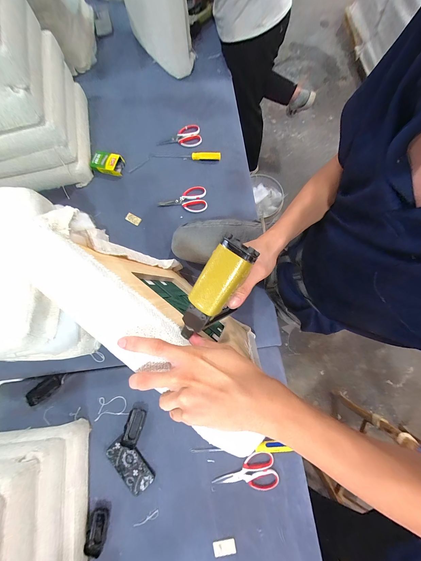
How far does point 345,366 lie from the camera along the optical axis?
127.2cm

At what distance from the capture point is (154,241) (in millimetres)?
809

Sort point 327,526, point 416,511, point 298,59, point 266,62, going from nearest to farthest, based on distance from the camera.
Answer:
point 416,511 < point 327,526 < point 266,62 < point 298,59

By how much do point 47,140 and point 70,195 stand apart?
8.63 inches

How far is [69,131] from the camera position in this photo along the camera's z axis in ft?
2.970

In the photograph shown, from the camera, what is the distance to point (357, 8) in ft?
5.132

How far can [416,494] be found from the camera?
16.1cm

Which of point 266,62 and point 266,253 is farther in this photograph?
point 266,62

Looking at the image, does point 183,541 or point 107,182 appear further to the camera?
point 107,182

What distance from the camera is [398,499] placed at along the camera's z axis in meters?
0.163

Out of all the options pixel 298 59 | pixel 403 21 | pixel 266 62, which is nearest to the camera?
pixel 266 62

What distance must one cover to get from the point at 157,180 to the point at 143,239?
26.8cm

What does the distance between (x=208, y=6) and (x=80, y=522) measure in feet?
6.549

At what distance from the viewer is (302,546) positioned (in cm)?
52.6

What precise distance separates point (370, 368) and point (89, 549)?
1.595 metres

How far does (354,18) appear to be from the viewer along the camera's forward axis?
5.318 ft

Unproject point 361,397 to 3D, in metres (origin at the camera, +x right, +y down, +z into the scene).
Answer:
(0.992, 0.771, 1.220)

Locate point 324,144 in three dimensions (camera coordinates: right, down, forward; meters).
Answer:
(0.947, -1.120, 1.646)

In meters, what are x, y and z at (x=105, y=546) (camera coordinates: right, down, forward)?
(-0.309, 0.792, 0.564)

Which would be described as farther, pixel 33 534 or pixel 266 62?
pixel 266 62

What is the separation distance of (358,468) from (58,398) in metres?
0.854

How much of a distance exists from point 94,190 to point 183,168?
0.398 m

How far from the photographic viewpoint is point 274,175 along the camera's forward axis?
65.51 inches
